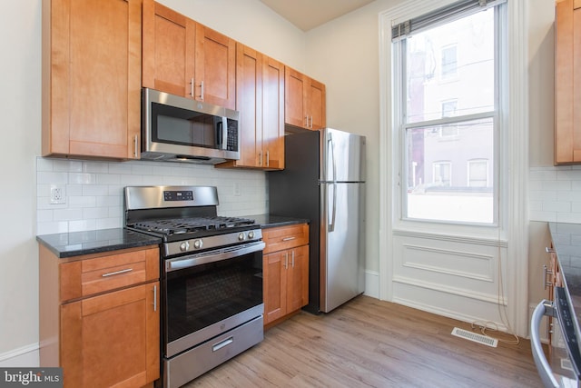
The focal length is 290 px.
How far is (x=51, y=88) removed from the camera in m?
1.60

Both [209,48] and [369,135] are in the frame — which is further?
[369,135]

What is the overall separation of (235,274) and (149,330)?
2.03 ft

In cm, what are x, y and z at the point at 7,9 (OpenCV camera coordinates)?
(-166, -108, 171)

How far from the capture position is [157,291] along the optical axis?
1.67 metres

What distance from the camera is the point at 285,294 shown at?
8.36 ft

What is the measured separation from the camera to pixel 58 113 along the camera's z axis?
63.9 inches

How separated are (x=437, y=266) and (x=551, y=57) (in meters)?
1.93

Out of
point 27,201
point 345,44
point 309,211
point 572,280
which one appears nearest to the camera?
point 572,280

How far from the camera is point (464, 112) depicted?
2699 millimetres

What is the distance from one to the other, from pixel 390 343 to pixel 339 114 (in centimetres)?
241

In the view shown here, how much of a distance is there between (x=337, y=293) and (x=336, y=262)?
0.31 m

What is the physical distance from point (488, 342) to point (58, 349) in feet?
9.27

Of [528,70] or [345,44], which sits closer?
[528,70]

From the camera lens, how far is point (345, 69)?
3.40m

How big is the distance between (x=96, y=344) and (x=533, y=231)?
307 cm

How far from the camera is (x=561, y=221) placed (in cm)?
219

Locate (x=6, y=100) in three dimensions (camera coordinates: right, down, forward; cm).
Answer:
(-166, -55, 171)

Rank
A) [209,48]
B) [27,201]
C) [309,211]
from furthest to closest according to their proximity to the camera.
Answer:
1. [309,211]
2. [209,48]
3. [27,201]

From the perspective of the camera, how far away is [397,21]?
2.99m

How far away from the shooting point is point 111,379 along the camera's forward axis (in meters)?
1.51

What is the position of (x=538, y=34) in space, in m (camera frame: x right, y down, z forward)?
(1.93, -1.24, 2.26)

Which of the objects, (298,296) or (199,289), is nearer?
(199,289)
